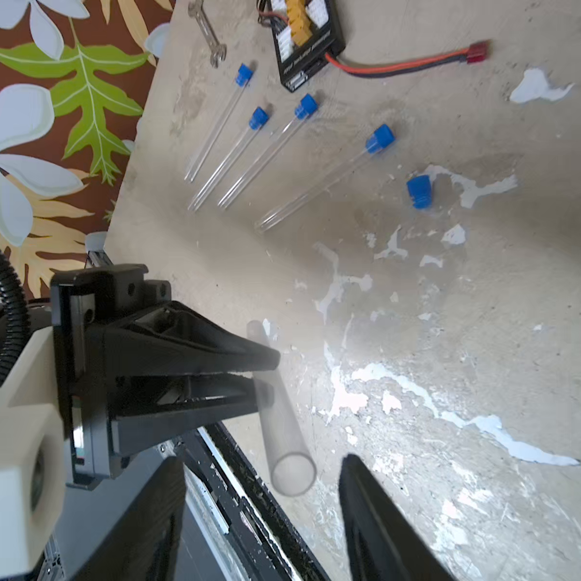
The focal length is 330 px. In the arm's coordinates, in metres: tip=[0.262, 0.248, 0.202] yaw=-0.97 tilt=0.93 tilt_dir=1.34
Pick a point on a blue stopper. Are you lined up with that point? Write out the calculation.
Blue stopper: pixel (382, 138)
Where the gripper would land if lowered straight down: (291, 463)
Error right in the picture: about -0.021 m (measured parallel to the ground, though from here the point appears right of the landing spot)
Error up in the picture: about 0.194 m
Picture right, in the arm's axes = (cos(yaw), sin(yaw)) = (cos(-0.97), sin(-0.97)) = (0.565, -0.825)
Picture up, in the arm's axes = (-sin(yaw), cos(yaw)) = (0.825, 0.565)
Move = error right * picture right + error up * picture up = -0.021 * (0.565, -0.825) + 0.194 * (0.825, 0.565) = (0.148, 0.127) m
Target = tip + move = (0.262, 0.248) + (0.148, 0.127) = (0.410, 0.375) m
Length of the move = sqrt(0.148^2 + 0.127^2) = 0.195 m
Lined up (within 0.02 m)? 0.195 >= 0.02, so no
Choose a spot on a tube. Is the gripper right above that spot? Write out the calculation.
Tube: pixel (243, 75)
Where the gripper would land if lowered straight down: (291, 463)
Error right in the picture: about -0.180 m
Error up in the picture: about 0.337 m
Picture right, in the arm's axes = (cos(yaw), sin(yaw)) = (cos(-0.97), sin(-0.97)) = (0.565, -0.825)
Picture up, in the arm's axes = (-sin(yaw), cos(yaw)) = (0.825, 0.565)
Move = error right * picture right + error up * picture up = -0.180 * (0.565, -0.825) + 0.337 * (0.825, 0.565) = (0.176, 0.339) m
Target = tip + move = (0.262, 0.248) + (0.176, 0.339) = (0.438, 0.587) m
Length of the move = sqrt(0.176^2 + 0.339^2) = 0.382 m
Lined up (within 0.02 m)? 0.382 >= 0.02, so no
